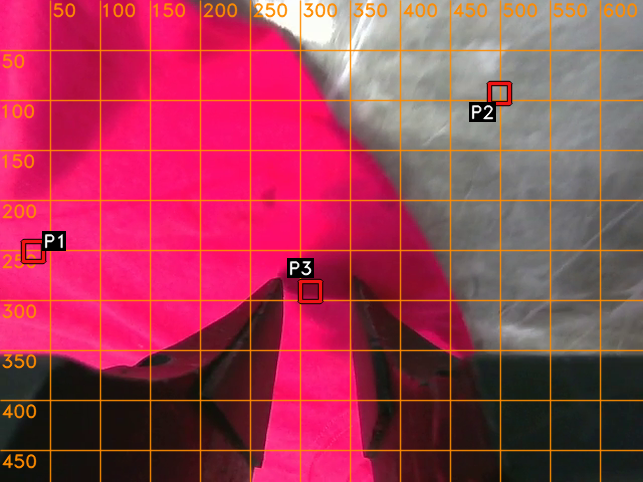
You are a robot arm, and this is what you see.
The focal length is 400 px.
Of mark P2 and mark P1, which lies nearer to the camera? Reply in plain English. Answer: Mark P2, by the look of it.
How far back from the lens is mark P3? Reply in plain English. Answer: About 15.7 centimetres.
